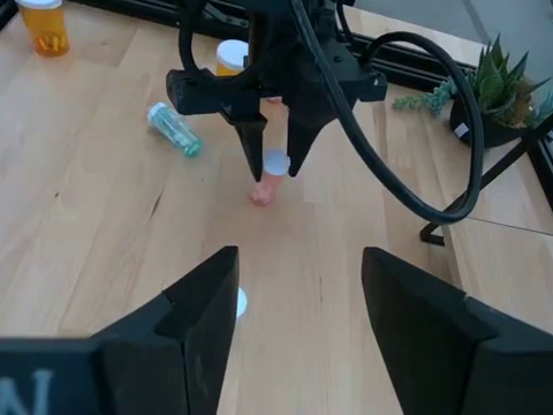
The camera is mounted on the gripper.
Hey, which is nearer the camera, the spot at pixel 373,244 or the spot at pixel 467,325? the spot at pixel 467,325
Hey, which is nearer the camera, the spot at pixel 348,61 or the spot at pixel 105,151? the spot at pixel 348,61
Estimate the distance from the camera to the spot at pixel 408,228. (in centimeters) 41.4 cm
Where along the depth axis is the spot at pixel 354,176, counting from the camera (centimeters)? 43.7 cm
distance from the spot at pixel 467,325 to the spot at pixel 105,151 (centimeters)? 37.7 cm
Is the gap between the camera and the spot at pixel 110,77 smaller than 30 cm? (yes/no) no
